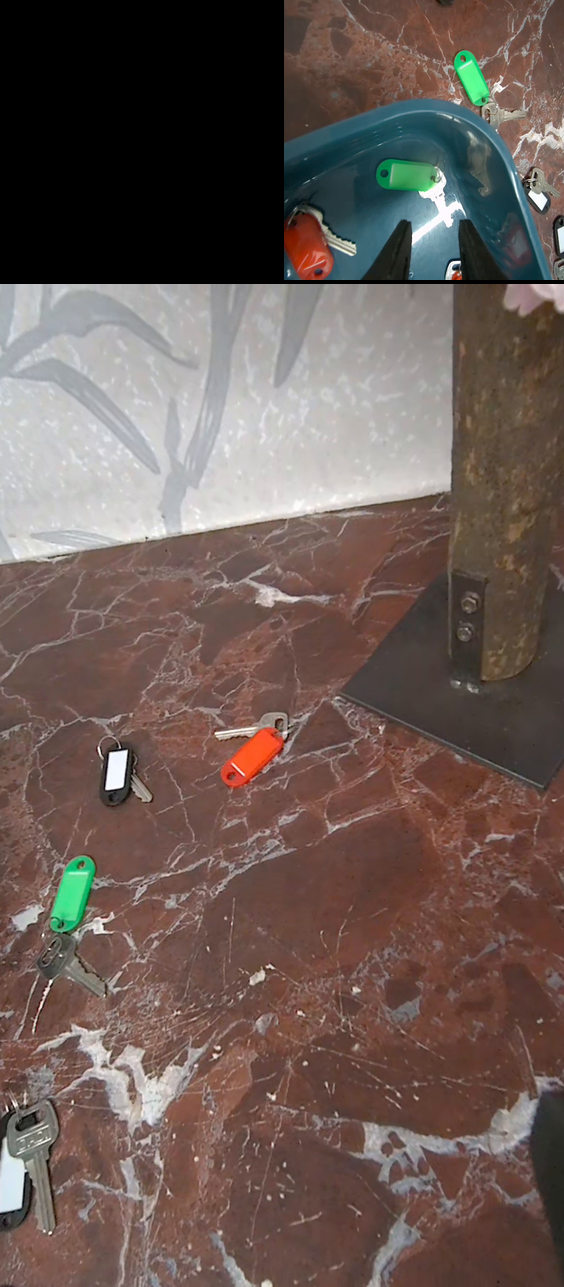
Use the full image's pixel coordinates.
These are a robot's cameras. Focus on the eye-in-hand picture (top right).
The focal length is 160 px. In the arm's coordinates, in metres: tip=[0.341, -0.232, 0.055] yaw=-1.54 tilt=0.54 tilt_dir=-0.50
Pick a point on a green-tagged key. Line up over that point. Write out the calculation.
Green-tagged key: pixel (406, 174)
Where the gripper would land: (421, 202)
Gap right in the image ~ -0.014 m
Gap up in the image ~ 0.024 m
Image right, in the arm's axes = (cos(yaw), sin(yaw)) = (cos(-1.54), sin(-1.54)) = (0.031, -1.000)
Image up, in the arm's axes = (-sin(yaw), cos(yaw)) = (1.000, 0.031)
Move = gap right * image right + gap up * image up = -0.014 * (0.031, -1.000) + 0.024 * (1.000, 0.031) = (0.024, 0.015) m
New position = tip + move = (0.341, -0.232) + (0.024, 0.015) = (0.365, -0.217) m
Length of the move = sqrt(0.024**2 + 0.015**2) = 0.028 m
Lined up before moving (within 0.02 m)? 0.028 >= 0.02, so no
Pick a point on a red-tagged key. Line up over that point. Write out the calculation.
Red-tagged key: pixel (305, 242)
Where the gripper would land: (421, 202)
Gap right in the image ~ -0.081 m
Gap up in the image ~ -0.014 m
Image right, in the arm's axes = (cos(yaw), sin(yaw)) = (cos(-1.54), sin(-1.54)) = (0.031, -1.000)
Image up, in the arm's axes = (-sin(yaw), cos(yaw)) = (1.000, 0.031)
Move = gap right * image right + gap up * image up = -0.081 * (0.031, -1.000) + (-0.014) * (1.000, 0.031) = (-0.017, 0.081) m
New position = tip + move = (0.341, -0.232) + (-0.017, 0.081) = (0.324, -0.151) m
Length of the move = sqrt((-0.017)**2 + 0.081**2) = 0.083 m
Lined up before moving (within 0.02 m)? 0.083 >= 0.02, so no
